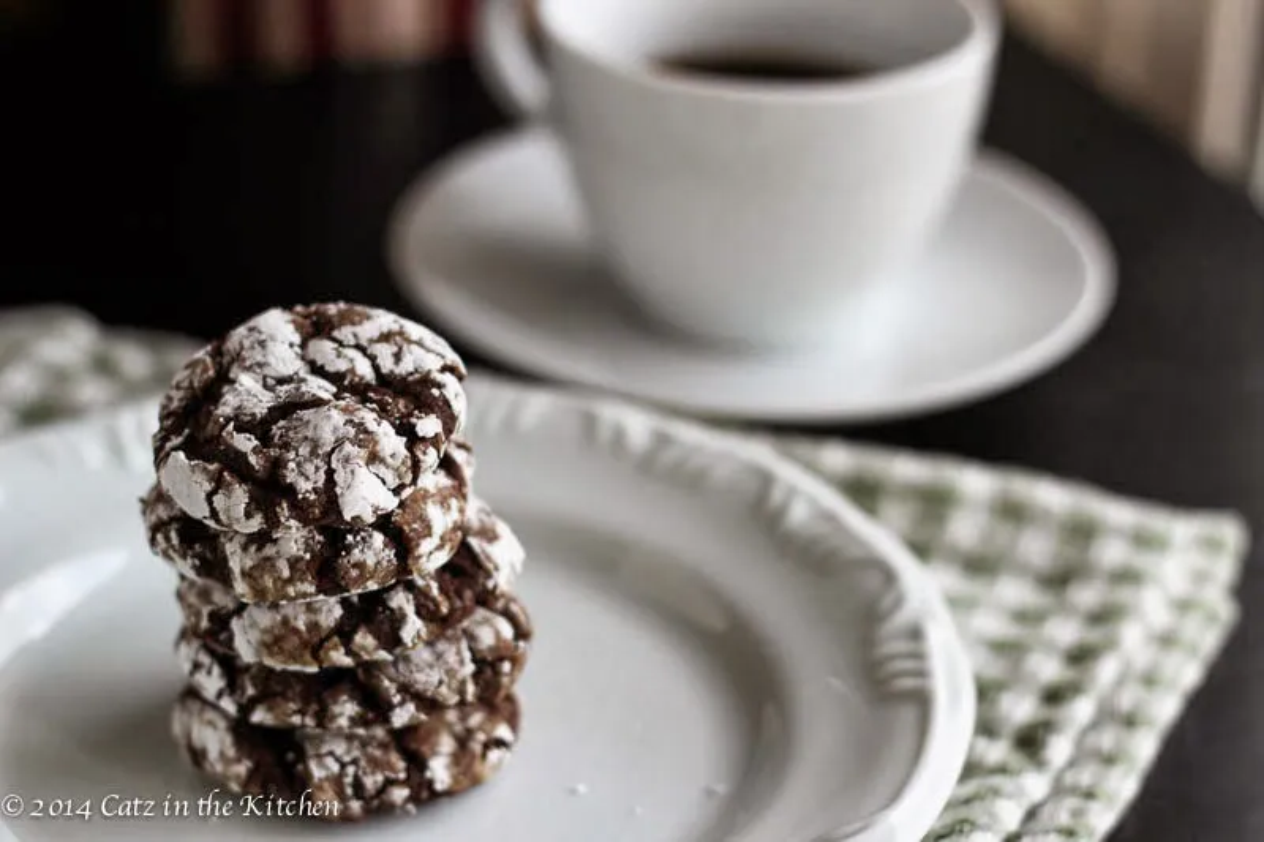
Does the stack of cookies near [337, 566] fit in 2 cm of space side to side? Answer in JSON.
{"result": false}
